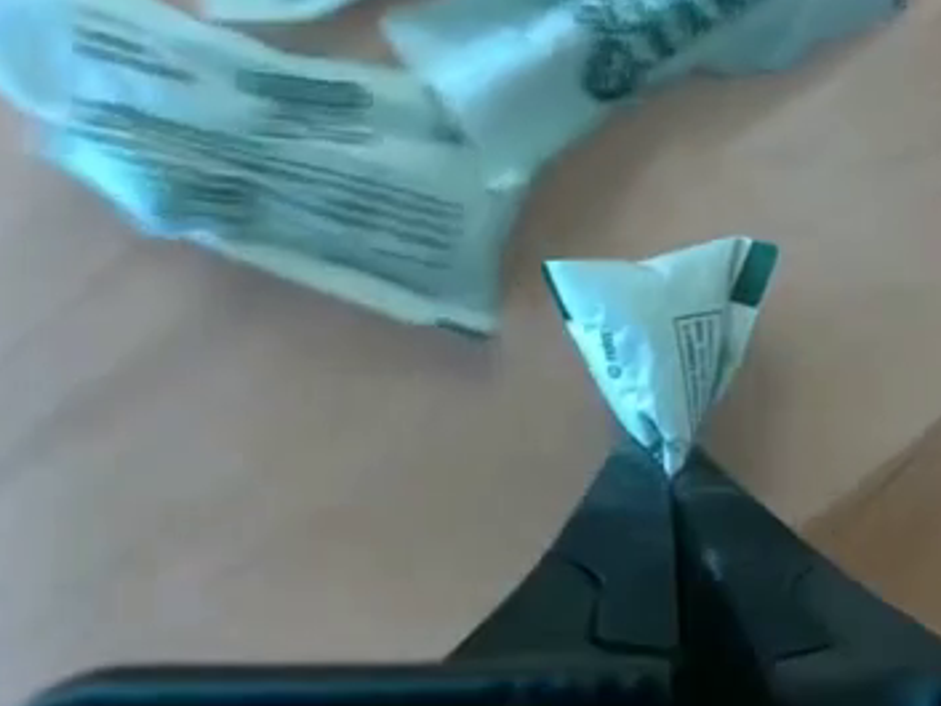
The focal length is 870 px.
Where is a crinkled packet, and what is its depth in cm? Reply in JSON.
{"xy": [278, 158], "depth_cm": 9.8}
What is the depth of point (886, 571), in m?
0.117
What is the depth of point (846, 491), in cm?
11.5
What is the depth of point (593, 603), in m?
0.067
